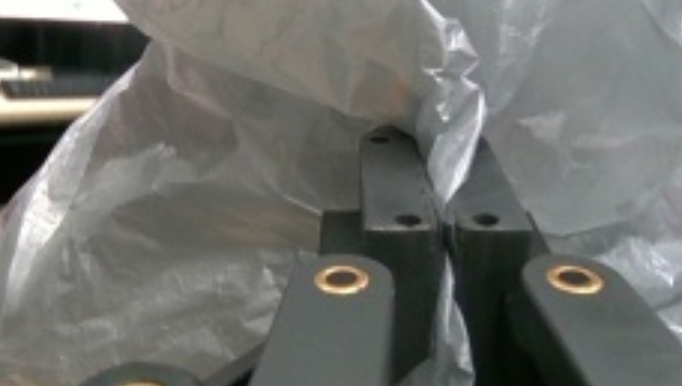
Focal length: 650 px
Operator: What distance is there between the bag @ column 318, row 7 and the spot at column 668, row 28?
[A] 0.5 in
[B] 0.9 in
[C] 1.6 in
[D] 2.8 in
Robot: D
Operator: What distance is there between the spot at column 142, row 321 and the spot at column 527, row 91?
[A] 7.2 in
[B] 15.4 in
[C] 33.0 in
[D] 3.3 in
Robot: D
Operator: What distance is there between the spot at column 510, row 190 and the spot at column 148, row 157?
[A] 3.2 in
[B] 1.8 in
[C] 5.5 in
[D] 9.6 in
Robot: A
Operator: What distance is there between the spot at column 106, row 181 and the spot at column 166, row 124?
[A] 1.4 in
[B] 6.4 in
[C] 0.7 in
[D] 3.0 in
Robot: C
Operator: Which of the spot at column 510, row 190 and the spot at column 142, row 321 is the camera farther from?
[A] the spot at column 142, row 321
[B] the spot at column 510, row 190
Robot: A
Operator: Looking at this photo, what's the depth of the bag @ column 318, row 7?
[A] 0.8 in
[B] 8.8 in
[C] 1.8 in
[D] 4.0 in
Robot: D
